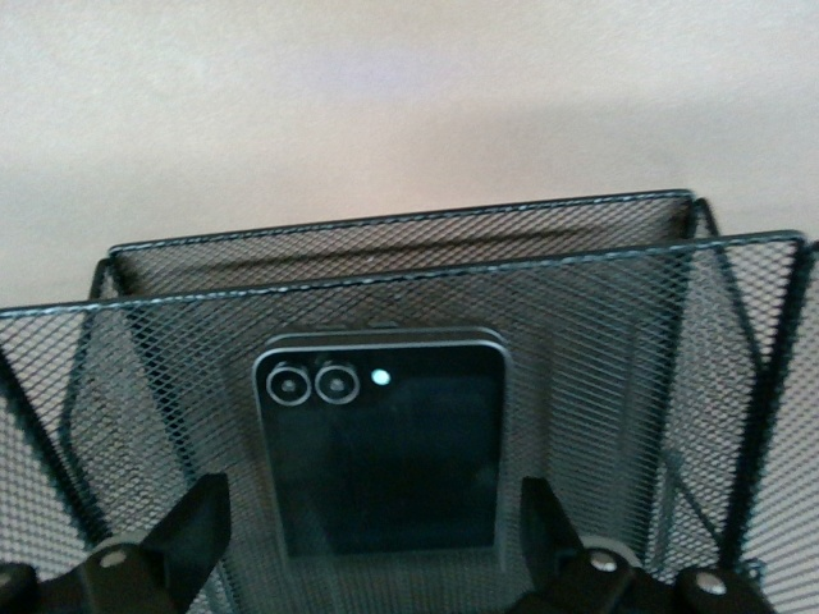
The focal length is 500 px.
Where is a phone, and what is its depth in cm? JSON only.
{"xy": [381, 421], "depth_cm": 14.4}
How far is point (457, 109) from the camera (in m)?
0.188
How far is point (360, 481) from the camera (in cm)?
15.2
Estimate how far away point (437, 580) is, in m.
0.285
